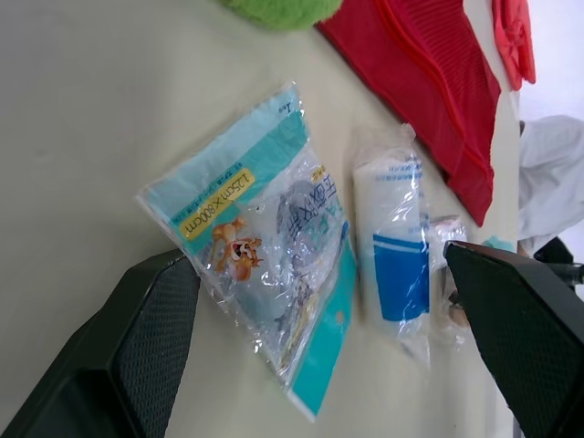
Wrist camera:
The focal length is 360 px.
Prompt: Check whether the distance from the camera to the point at 279,69 is below 10 cm.
Response: No.

Prompt: If I drew a straight line from the point at 346,140 to the point at 400,157, how long would it be?
Response: 3.3 cm.

Prompt: I'd like the distance from the camera to the point at 346,140.
Response: 18.4 cm.

Prompt: Tell me the distance from the viewpoint to the point at 481,252.
Response: 8.6 cm.

